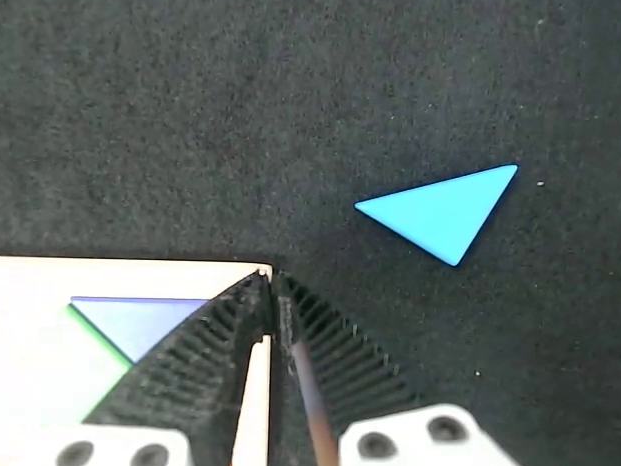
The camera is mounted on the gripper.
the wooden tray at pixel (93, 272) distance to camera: 13.8 cm.
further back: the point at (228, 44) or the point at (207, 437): The point at (228, 44).
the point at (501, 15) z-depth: 13.2 cm.
